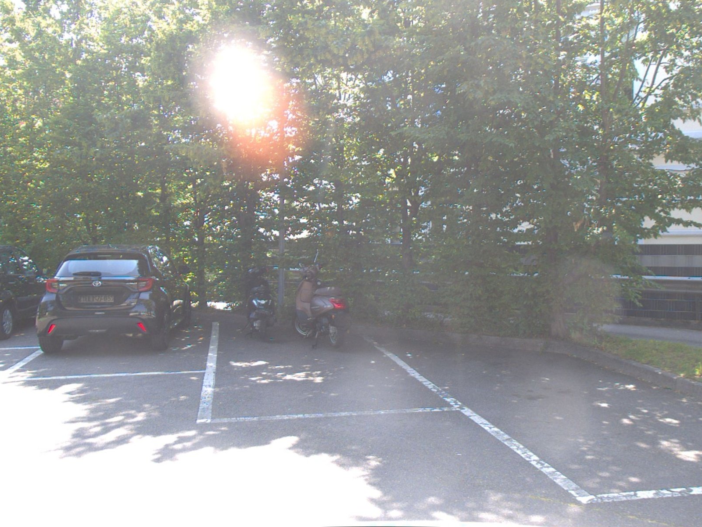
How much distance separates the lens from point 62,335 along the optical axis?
10.1 metres

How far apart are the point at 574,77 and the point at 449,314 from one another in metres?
4.28

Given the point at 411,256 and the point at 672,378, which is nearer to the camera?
the point at 672,378

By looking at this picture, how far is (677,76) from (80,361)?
913cm

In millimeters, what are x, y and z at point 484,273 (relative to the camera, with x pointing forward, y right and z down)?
(10873, 2059, 145)

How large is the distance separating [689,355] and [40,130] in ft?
49.6

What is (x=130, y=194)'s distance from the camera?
50.6 ft

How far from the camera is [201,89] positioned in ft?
41.0

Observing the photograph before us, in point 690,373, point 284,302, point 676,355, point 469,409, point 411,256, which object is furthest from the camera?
point 284,302

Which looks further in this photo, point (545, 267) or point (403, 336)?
point (403, 336)

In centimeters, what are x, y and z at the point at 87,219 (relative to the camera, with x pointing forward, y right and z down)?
(1580, -578, -91)

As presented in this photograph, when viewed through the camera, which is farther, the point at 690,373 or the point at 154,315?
the point at 154,315

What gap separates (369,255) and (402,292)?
89cm

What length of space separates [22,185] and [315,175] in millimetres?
9441

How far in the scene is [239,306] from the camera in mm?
14134

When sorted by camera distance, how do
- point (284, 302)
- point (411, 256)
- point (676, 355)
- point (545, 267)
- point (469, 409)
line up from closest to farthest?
point (469, 409) < point (676, 355) < point (545, 267) < point (411, 256) < point (284, 302)

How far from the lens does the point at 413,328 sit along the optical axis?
11.4 metres

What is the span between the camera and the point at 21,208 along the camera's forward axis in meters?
17.0

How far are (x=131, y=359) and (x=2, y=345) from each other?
2.73 metres

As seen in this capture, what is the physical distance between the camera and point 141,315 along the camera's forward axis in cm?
995

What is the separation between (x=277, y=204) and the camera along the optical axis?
46.8 feet

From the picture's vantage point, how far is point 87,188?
14.4 m

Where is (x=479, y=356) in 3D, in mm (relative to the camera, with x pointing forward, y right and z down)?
(9509, 1731, 1195)
